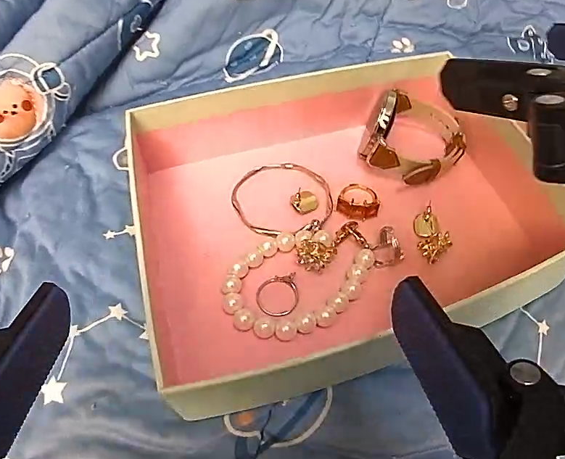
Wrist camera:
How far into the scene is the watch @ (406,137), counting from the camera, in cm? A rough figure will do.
about 27 cm
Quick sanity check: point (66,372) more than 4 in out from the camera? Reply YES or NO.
YES
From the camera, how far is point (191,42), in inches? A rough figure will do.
about 11 in
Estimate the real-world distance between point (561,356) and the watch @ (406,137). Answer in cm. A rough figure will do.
about 16 cm
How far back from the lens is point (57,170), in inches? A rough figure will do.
about 9 in
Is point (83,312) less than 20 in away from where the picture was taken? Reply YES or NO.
YES
